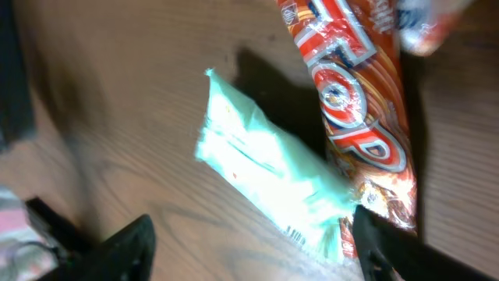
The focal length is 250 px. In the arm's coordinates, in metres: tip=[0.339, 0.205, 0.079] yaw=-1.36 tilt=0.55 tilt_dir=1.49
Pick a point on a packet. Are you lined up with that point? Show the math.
Packet: at (260, 158)
Where the gripper would land: (294, 183)
Error right in the picture: about -0.020 m
Error up in the picture: about 0.010 m
Picture right, in the arm's axes = (cos(yaw), sin(yaw)) = (cos(-1.36), sin(-1.36)) = (0.209, -0.978)
Picture up, in the arm's axes = (-sin(yaw), cos(yaw)) = (0.978, 0.209)
Move = error right * picture right + error up * picture up = -0.020 * (0.209, -0.978) + 0.010 * (0.978, 0.209) = (0.006, 0.022) m
New position = tip + move = (0.339, 0.205) + (0.006, 0.022) = (0.345, 0.227) m
Distance to move = sqrt(0.006^2 + 0.022^2) = 0.023 m
Lined up (within 0.02 m)? 0.023 >= 0.02, so no
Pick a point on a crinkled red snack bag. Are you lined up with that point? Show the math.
Crinkled red snack bag: at (341, 30)
Where the gripper would land: (294, 183)
Error right in the picture: about 0.016 m
Error up in the picture: about 0.076 m
Picture right, in the arm's axes = (cos(yaw), sin(yaw)) = (cos(-1.36), sin(-1.36)) = (0.209, -0.978)
Picture up, in the arm's axes = (-sin(yaw), cos(yaw)) = (0.978, 0.209)
Move = error right * picture right + error up * picture up = 0.016 * (0.209, -0.978) + 0.076 * (0.978, 0.209) = (0.078, 0.000) m
New position = tip + move = (0.339, 0.205) + (0.078, 0.000) = (0.417, 0.205) m
Distance to move = sqrt(0.078^2 + 0.000^2) = 0.078 m
Lined up (within 0.02 m)? 0.078 >= 0.02, so no
